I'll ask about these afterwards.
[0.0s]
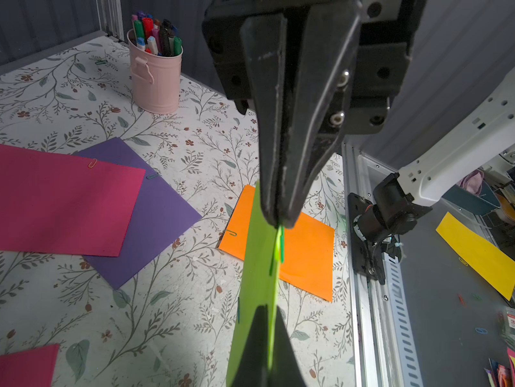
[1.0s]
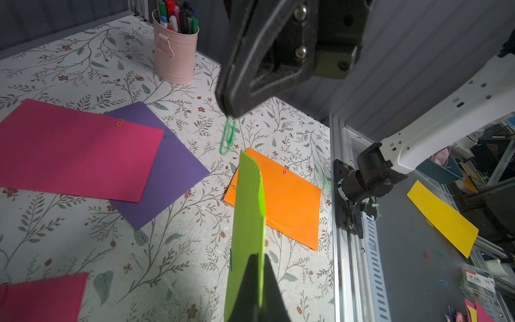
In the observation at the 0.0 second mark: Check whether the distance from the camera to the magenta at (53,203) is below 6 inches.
no

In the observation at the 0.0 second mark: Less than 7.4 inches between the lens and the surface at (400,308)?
no

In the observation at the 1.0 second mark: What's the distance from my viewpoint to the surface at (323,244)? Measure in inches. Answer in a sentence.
In camera coordinates, the surface at (323,244) has a depth of 14.8 inches.

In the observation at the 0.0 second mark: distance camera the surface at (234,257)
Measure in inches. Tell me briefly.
The surface at (234,257) is at a depth of 13.9 inches.

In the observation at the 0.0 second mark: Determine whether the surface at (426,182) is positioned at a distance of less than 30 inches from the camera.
yes

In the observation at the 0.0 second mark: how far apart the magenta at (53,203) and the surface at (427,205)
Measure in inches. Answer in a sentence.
The magenta at (53,203) and the surface at (427,205) sit about 22.9 inches from each other.

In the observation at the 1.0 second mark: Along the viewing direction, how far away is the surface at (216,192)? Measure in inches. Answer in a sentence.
The z-distance from the camera to the surface at (216,192) is 13.7 inches.

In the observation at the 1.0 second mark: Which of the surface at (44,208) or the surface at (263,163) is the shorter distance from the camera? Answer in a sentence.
Of the surface at (44,208) and the surface at (263,163), the camera is closer to the surface at (44,208).

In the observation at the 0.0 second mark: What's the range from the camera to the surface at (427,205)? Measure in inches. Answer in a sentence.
The distance between the lens and the surface at (427,205) is 14.5 inches.

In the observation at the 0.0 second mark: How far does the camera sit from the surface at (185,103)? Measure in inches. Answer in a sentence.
Measured from the camera, the surface at (185,103) is 20.7 inches away.

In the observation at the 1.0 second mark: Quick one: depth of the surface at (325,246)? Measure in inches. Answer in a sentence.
The range from the camera to the surface at (325,246) is 14.8 inches.

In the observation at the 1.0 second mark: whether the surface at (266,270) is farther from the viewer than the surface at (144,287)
no

